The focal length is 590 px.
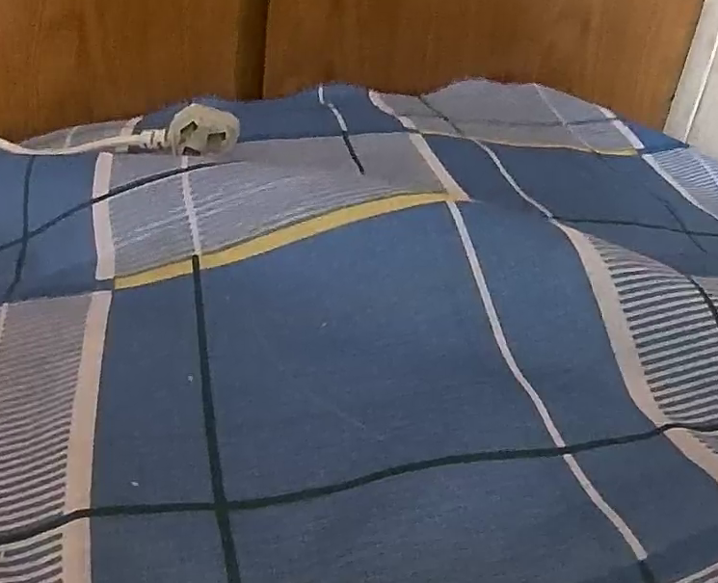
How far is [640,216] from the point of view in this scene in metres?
0.294

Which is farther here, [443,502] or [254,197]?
[254,197]

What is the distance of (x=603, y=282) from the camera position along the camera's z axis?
187 millimetres

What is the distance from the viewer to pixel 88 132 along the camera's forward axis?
0.343 m

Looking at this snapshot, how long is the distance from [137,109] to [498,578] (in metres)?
0.385

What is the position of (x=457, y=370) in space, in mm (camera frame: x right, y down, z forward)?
(29, 24, 175)

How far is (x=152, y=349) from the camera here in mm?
176

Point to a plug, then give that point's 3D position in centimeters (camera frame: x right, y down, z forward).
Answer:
[204, 133], at (-7.8, -8.3, 28.9)

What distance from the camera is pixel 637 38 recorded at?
450 millimetres

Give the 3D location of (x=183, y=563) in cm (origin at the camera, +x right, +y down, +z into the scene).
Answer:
(-4.0, 5.7, 11.6)

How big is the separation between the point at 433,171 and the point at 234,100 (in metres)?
0.174

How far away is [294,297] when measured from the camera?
198mm

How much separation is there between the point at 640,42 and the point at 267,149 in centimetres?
35.4

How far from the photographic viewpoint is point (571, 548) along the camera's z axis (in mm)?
122

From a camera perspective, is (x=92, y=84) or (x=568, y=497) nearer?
(x=568, y=497)

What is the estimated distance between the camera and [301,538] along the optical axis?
12.4 centimetres

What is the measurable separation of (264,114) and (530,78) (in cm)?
21.9

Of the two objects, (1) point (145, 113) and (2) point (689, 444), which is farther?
(1) point (145, 113)
